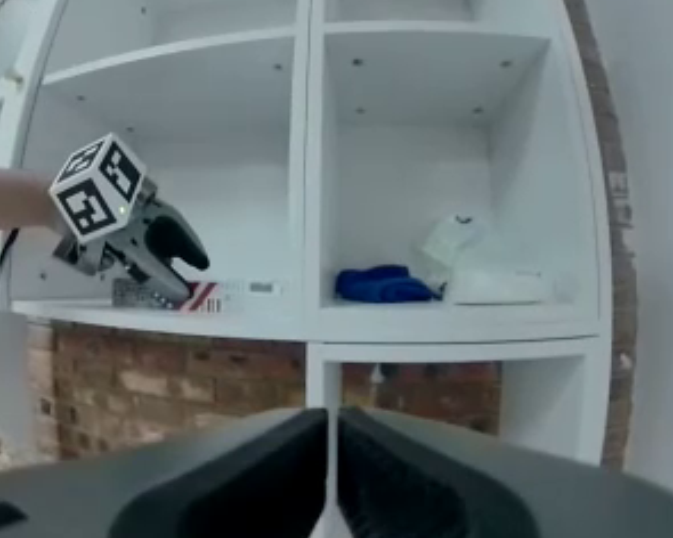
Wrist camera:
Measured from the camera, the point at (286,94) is 44.5 cm away.
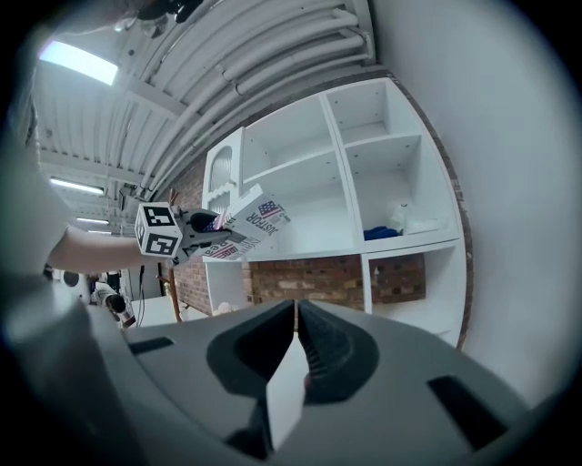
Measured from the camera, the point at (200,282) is 113.3 cm away.
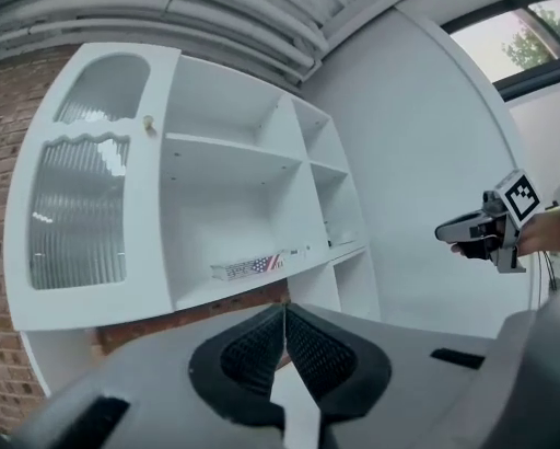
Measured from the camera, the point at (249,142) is 68.1 cm away.
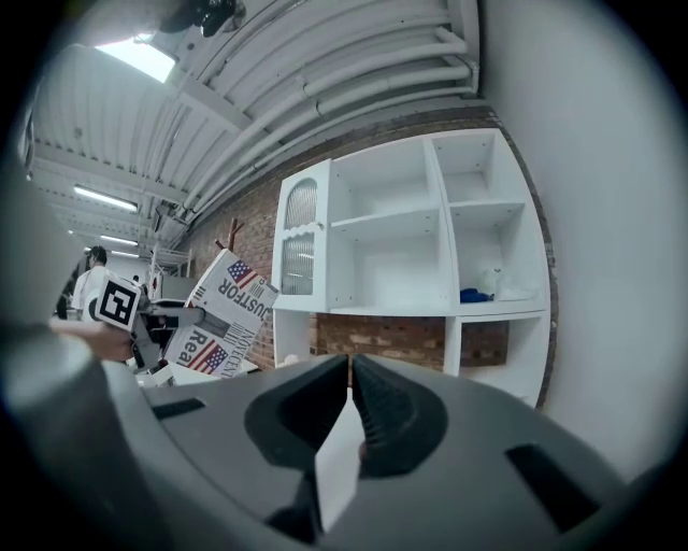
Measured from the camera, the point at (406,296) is 67.2 cm away.
